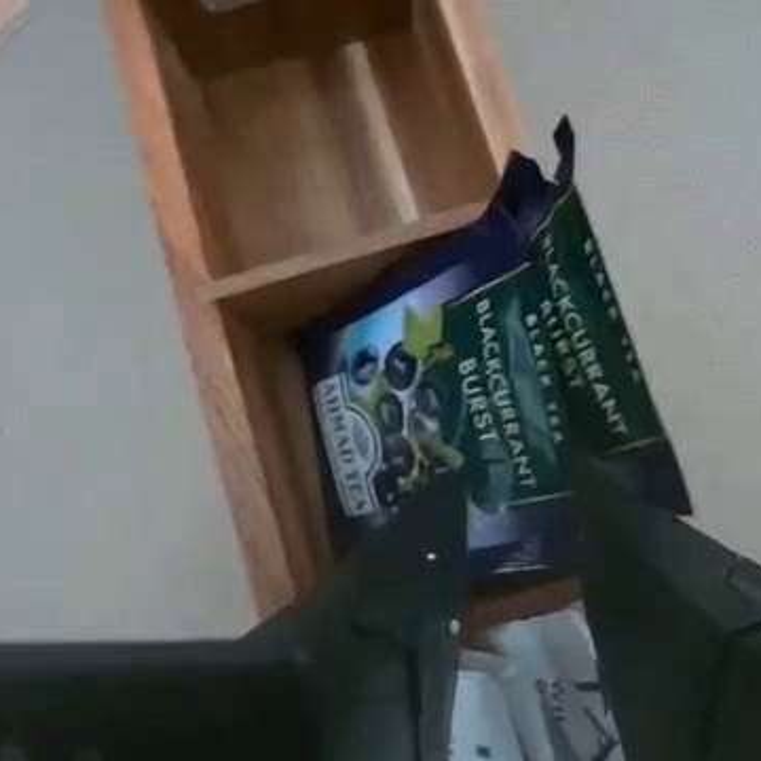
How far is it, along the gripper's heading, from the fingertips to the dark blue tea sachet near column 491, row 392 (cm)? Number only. 2.4
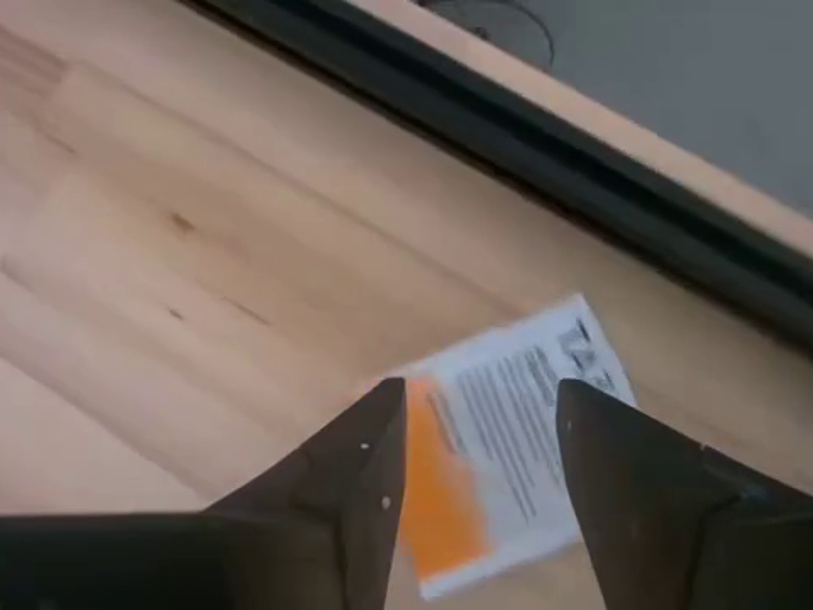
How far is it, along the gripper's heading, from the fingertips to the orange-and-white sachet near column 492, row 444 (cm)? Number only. 4.5
